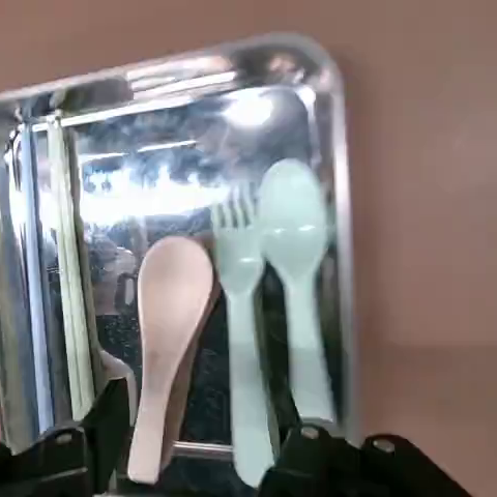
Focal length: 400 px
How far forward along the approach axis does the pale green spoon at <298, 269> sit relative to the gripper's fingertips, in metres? 0.044 m
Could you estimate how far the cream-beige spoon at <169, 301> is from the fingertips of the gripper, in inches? 2.0 in
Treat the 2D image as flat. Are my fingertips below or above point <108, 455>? above
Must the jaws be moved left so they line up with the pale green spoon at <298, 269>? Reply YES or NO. NO
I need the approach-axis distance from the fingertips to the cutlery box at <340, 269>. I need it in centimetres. 4.0 cm
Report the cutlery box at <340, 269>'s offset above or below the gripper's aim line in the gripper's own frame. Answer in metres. up: 0.041 m
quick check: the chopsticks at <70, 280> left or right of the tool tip left
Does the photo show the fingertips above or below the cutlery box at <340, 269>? below
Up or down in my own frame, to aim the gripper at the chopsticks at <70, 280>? up
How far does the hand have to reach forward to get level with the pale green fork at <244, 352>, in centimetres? 5.2 cm
